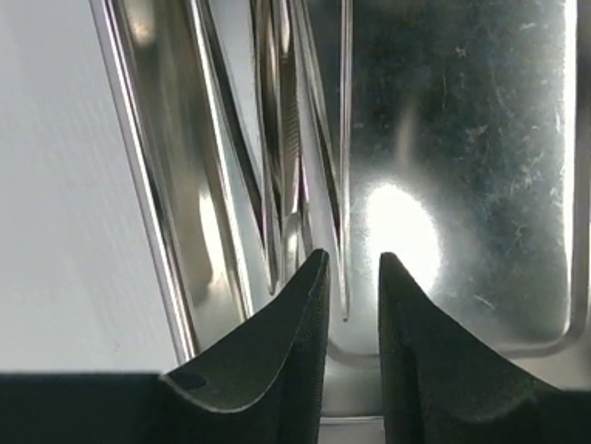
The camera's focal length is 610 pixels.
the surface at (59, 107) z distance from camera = 20.0 centimeters.
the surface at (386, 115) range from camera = 18.3 centimeters.
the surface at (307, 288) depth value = 11.5 centimeters.
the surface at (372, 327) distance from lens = 21.7 centimeters.
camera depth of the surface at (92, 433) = 3.3 centimeters.
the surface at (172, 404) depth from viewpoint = 3.6 centimeters.
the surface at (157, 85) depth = 17.4 centimeters.
